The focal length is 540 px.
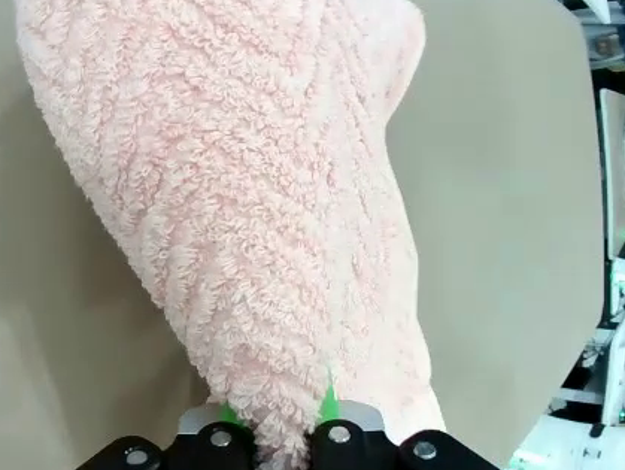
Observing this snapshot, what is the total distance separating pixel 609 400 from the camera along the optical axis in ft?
5.979

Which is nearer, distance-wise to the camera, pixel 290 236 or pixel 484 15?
pixel 290 236

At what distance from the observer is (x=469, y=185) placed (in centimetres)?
45.3

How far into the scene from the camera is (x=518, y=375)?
0.578 m

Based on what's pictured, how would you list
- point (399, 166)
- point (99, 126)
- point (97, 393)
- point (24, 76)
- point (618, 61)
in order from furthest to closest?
point (618, 61), point (399, 166), point (97, 393), point (24, 76), point (99, 126)

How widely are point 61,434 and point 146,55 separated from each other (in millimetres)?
150

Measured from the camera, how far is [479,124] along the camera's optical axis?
0.473 m

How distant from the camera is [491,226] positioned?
0.495 m

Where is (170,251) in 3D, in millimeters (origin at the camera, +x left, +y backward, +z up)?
(32, -120, -4)

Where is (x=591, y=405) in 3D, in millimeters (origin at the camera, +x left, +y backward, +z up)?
(-1143, -1939, -692)

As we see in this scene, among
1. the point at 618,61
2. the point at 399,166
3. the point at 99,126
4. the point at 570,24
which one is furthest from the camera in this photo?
the point at 618,61

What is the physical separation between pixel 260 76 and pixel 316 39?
2.2cm

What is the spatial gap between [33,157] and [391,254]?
0.130 m

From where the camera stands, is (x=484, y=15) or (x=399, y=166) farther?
(x=484, y=15)

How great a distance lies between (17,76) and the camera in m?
0.168

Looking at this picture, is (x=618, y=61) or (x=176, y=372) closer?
(x=176, y=372)

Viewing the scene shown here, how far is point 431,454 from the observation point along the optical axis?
0.351 feet

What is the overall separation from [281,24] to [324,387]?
0.291ft

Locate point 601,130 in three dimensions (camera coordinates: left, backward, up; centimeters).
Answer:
(-95.6, -159.0, 33.8)

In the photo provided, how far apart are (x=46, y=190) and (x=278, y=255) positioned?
10.6cm

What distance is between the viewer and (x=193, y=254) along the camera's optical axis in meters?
0.121

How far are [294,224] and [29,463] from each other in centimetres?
14.2

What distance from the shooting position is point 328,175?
0.440 feet
